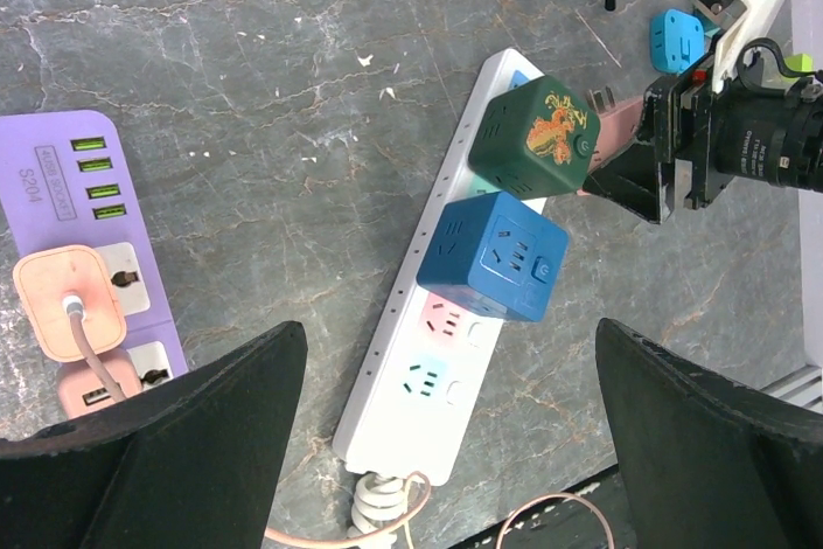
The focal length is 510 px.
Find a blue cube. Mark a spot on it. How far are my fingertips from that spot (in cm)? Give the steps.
Where the fingertips would meet: at (448, 333), depth ~ 14.9 cm
Blue cube: at (493, 259), depth ~ 27.6 cm
Ahead = object depth - fingertip depth = 27.6 - 14.9 = 12.7 cm
Right of the fingertips ~ 2.3 cm
Down from the fingertips ~ -2.4 cm
Distance = sqrt(ahead**2 + right**2 + down**2) = sqrt(12.7**2 + 2.3**2 + (-2.4)**2) = 13.1 cm
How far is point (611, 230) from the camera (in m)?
0.461
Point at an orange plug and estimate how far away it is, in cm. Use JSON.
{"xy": [56, 273], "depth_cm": 18.4}
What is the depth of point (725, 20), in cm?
28.1
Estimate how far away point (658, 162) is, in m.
0.324
